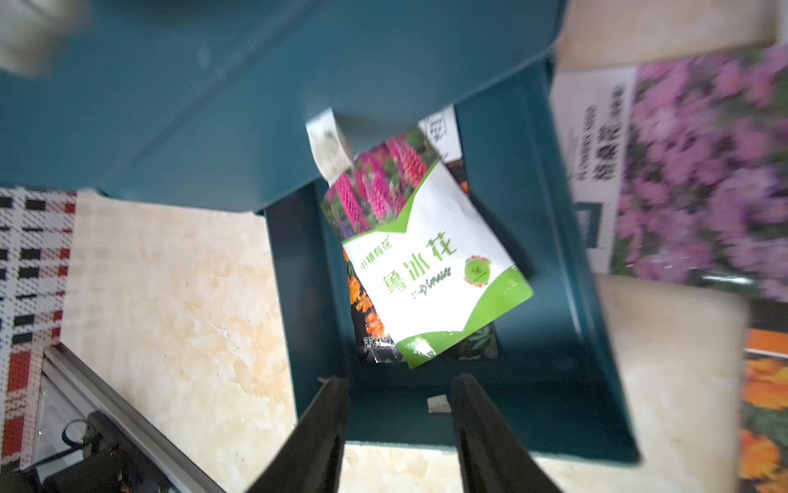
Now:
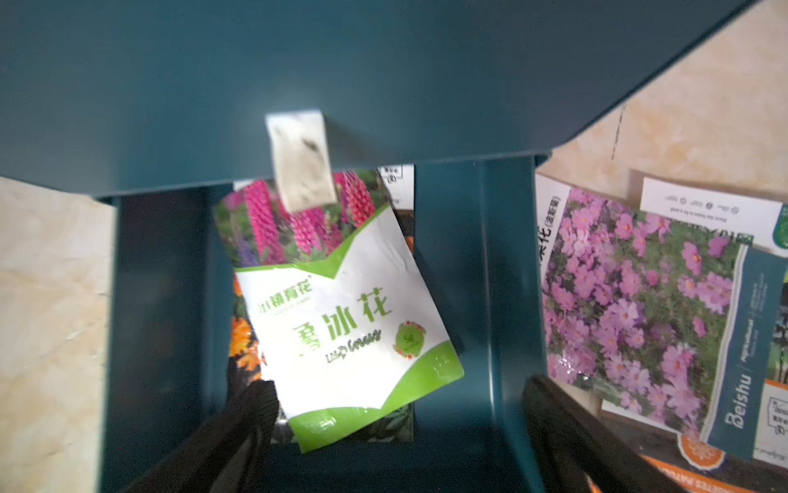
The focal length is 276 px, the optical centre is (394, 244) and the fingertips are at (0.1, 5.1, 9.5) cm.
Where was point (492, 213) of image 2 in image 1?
[539, 130]
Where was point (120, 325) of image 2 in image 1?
[285, 295]
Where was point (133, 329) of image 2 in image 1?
[294, 294]
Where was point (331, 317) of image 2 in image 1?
[409, 263]
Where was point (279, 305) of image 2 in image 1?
[372, 261]
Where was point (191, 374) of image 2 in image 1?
[331, 318]
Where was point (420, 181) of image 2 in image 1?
[464, 128]
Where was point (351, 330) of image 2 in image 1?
[426, 271]
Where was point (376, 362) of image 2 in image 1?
[452, 294]
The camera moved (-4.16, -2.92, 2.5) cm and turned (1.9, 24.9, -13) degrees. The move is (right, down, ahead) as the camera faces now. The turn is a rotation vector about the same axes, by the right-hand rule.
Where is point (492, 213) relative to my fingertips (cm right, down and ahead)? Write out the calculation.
In image 1: (539, 130)
Lens distortion: small
With the camera's turn undone = (539, 130) rotated by (-1.9, -24.9, 13) degrees = (425, 172)
Disparity in x = 425 - 492 = -67 px
Pixels from centre = 425 - 394 = 31 px
Depth = (focal length · move right - pixels from centre · move ahead) / disparity = (276 · (-4.16) - 31 · 2.5) / (-67) = (-1148.16 - 77.5) / (-67) = -1225.66 / (-67) = 18.3 cm
Right of the camera ≈ 6.5 cm
Down from the camera ≈ -1.9 cm
Offset = (right, down, depth) - fingertips = (6.5, -1.9, 18.3) - (0.1, 5.1, 9.5) = (6.4, -7.0, 8.8) cm
Would closing now pinch that exact spot? no
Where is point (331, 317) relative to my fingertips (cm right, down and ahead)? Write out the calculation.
In image 1: (409, 263)
Lens distortion: small
With the camera's turn undone = (409, 263) rotated by (-1.9, -24.9, 13) degrees = (278, 263)
Disparity in y = 263 - 317 = -54 px
Pixels from centre = 263 - 244 = 19 px
Depth = (focal length · move down - pixels from centre · move ahead) / disparity = (276 · (-2.92) - 19 · 2.5) / (-54) = (-805.92 - 47.5) / (-54) = -853.42 / (-54) = 15.8 cm
Right of the camera ≈ -3.7 cm
Down from the camera ≈ 3.9 cm
Offset = (right, down, depth) - fingertips = (-3.7, 3.9, 15.8) - (0.1, 5.1, 9.5) = (-3.8, -1.2, 6.3) cm
Would closing now pinch that exact spot? no
